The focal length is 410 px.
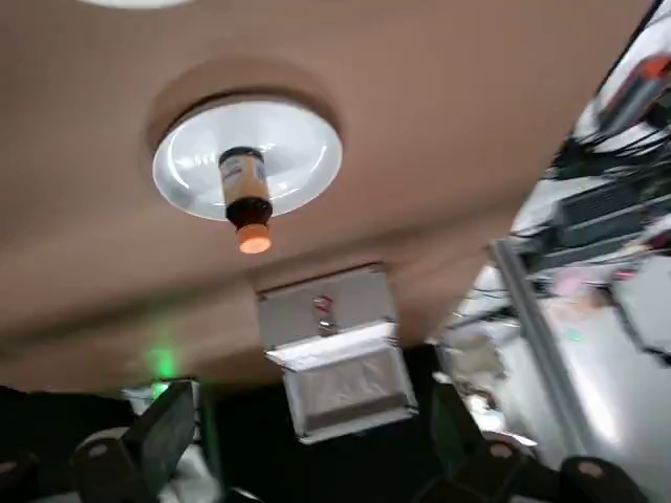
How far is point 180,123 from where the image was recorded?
0.343 m

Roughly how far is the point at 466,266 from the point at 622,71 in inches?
21.87

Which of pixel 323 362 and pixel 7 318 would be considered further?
pixel 323 362

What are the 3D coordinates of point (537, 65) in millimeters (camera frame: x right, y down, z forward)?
(197, -189, 396)

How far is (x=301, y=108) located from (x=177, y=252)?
0.990 ft

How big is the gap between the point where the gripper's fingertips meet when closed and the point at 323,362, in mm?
767

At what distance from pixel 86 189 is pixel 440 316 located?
4.073ft

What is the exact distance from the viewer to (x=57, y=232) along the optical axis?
0.454 metres

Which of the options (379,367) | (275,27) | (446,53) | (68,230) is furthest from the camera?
(379,367)

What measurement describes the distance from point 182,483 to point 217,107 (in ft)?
4.046

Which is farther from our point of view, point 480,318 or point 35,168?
point 480,318

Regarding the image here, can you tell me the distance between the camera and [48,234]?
0.452 metres

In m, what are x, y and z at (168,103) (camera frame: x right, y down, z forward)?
(-0.139, -0.127, 0.332)

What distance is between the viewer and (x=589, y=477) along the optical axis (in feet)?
0.281

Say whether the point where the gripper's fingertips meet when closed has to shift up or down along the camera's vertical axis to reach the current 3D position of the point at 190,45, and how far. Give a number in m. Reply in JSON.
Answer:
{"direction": "up", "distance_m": 0.203}

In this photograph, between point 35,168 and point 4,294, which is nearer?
point 35,168

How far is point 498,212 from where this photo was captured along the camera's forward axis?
705mm

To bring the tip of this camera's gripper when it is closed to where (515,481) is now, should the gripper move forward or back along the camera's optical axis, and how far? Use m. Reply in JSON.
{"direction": "back", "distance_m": 0.071}

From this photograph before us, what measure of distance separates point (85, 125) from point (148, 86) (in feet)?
0.223

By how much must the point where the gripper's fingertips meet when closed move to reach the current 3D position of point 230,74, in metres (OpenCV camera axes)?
(-0.077, -0.196, 0.165)

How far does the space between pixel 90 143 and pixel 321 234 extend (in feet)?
1.105

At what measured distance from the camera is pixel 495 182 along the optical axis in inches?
23.73

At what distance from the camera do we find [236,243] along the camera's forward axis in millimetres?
579

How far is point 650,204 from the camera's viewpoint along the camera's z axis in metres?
0.724

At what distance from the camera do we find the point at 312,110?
0.378 m

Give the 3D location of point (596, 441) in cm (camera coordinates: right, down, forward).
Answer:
(43.4, 31.0, 67.6)

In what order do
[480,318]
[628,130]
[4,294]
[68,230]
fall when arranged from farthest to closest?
[480,318] > [4,294] > [628,130] > [68,230]
